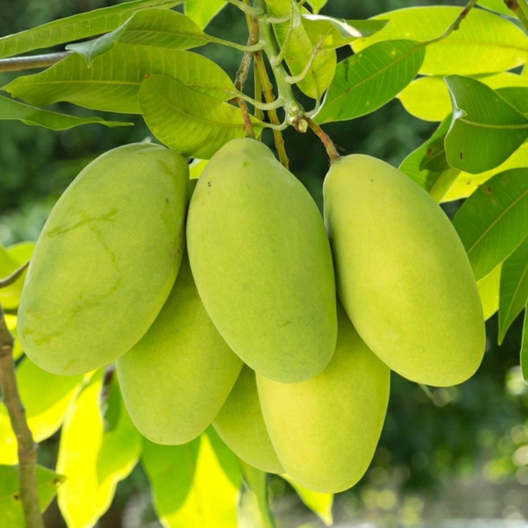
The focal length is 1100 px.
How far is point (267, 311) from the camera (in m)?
0.576
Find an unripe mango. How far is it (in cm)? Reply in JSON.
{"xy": [263, 263], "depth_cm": 57.7}
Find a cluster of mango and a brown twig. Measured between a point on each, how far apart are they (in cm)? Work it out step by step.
Cluster of mango: at (252, 300), depth ≈ 57.6 cm
Brown twig: at (324, 139), depth ≈ 65.7 cm
Offset in the image plane ≈ 10.2 cm
Depth offset = 65.7 - 57.6 = 8.1 cm
Distance = sqrt(offset in the image plane^2 + depth offset^2) = sqrt(10.2^2 + 8.1^2) = 13.0 cm
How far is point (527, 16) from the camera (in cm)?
74.5
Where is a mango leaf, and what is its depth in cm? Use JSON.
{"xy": [120, 78], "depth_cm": 66.0}
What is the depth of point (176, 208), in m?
0.630
